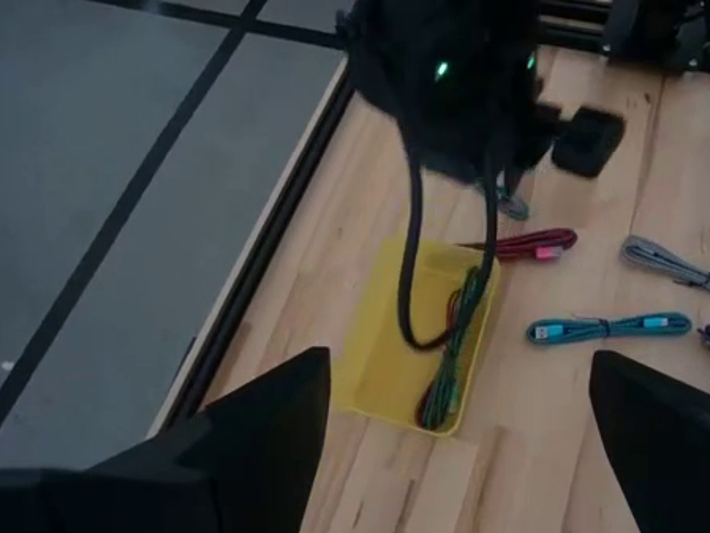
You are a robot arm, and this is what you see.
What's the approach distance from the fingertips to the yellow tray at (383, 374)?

15.1 inches

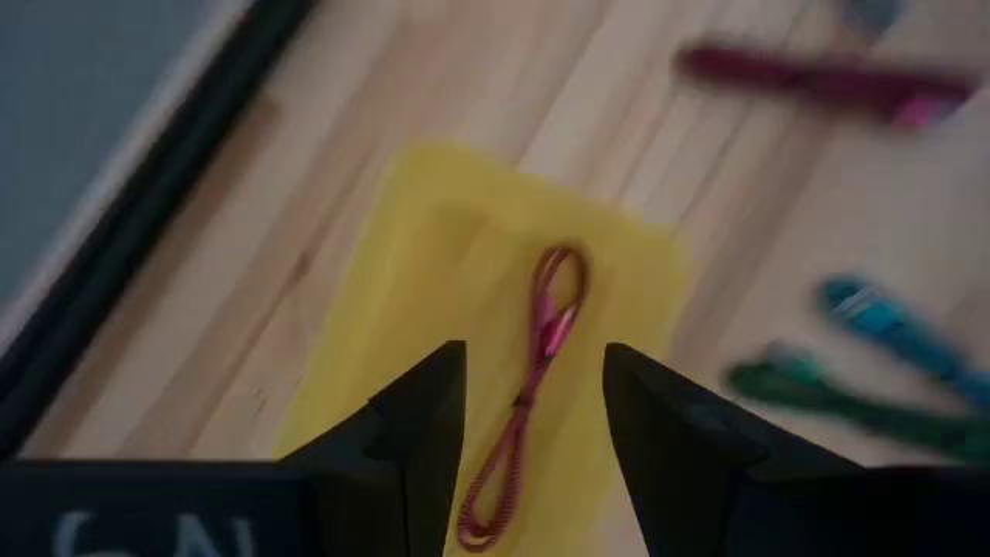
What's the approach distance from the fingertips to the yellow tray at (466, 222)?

6.5 inches

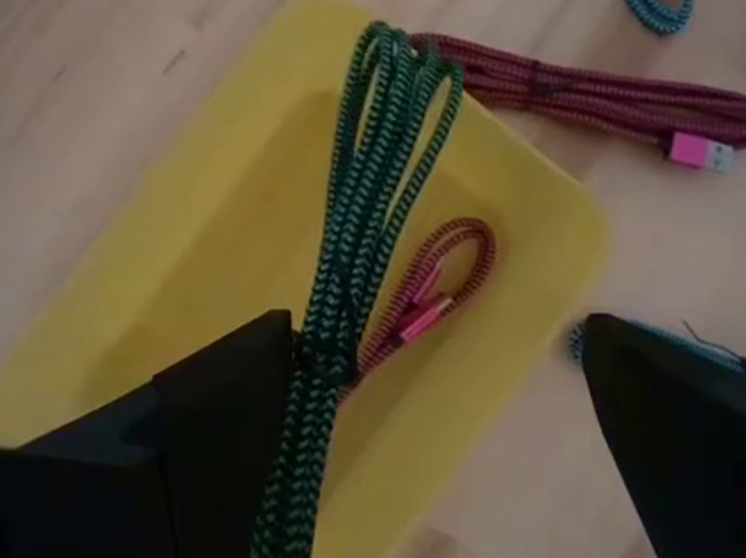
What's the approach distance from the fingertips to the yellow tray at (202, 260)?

4.5 inches

